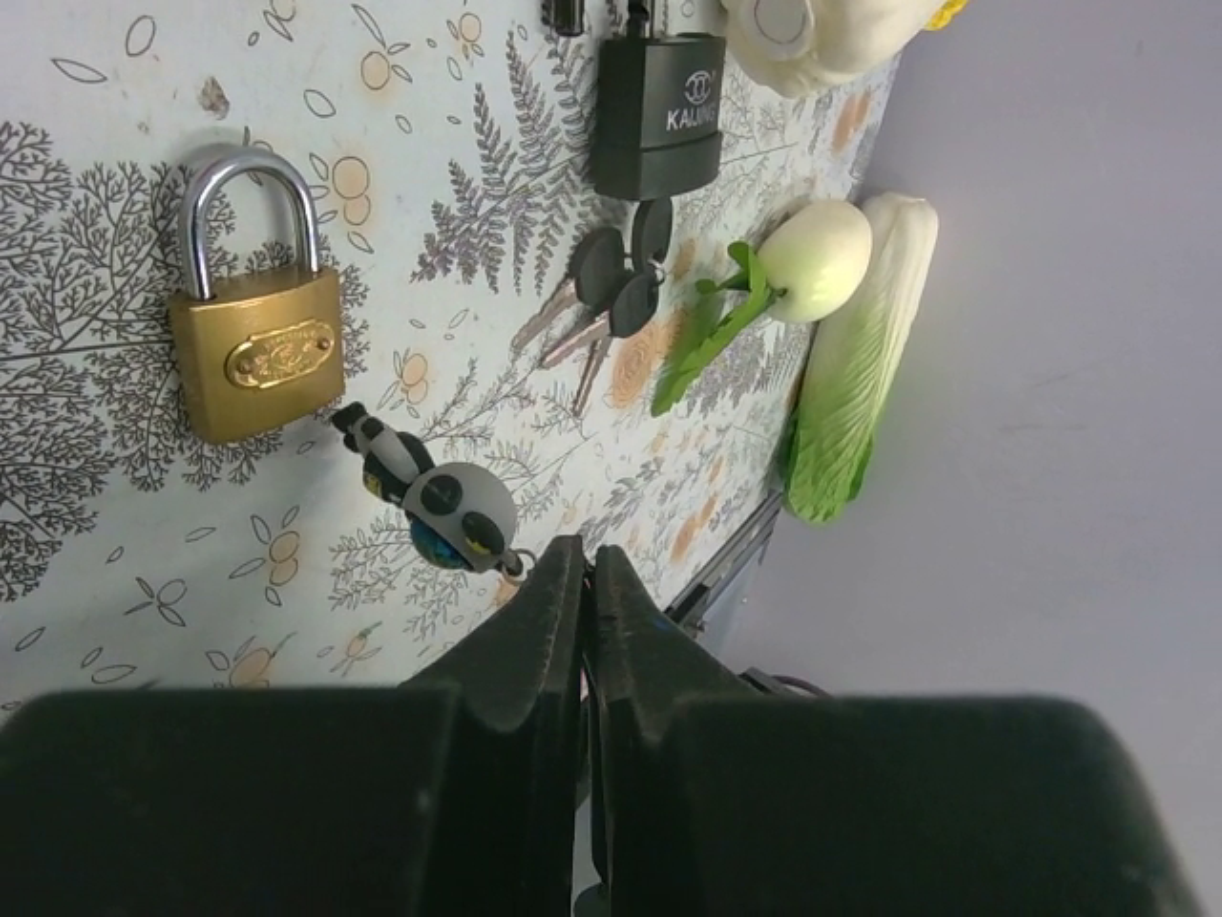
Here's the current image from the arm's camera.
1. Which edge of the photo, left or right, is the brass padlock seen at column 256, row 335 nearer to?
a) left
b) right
a)
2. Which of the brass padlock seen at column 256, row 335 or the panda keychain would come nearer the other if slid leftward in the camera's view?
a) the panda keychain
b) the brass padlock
a)
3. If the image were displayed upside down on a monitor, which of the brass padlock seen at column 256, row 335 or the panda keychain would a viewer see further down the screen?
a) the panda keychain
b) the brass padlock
b)
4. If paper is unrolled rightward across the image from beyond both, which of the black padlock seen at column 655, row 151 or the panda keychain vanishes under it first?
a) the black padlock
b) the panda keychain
b)
